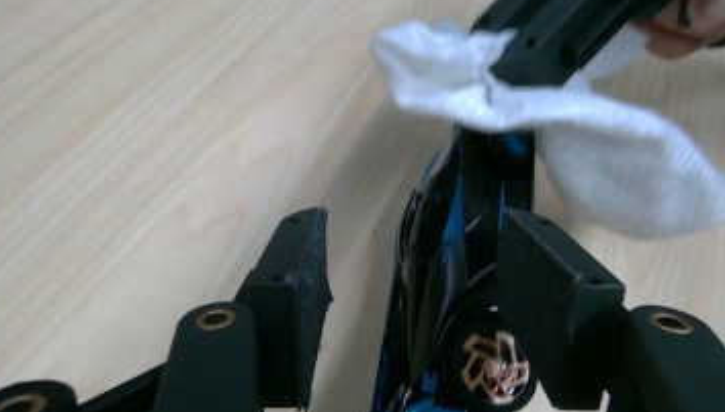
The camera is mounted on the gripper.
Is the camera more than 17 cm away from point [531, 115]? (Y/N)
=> N.
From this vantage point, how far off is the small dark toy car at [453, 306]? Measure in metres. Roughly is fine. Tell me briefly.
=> The distance from the camera to the small dark toy car at [453, 306] is 0.10 m.
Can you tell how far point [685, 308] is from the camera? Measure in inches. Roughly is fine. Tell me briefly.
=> From where the picture was taken, point [685, 308] is about 7 in away.
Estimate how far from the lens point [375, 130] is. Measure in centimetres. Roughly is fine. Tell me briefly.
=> Point [375, 130] appears at a camera distance of 22 cm.
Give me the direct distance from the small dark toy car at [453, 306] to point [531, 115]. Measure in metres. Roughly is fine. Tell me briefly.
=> From the small dark toy car at [453, 306] to point [531, 115] it is 0.05 m.
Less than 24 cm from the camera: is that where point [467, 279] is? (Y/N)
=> Y.
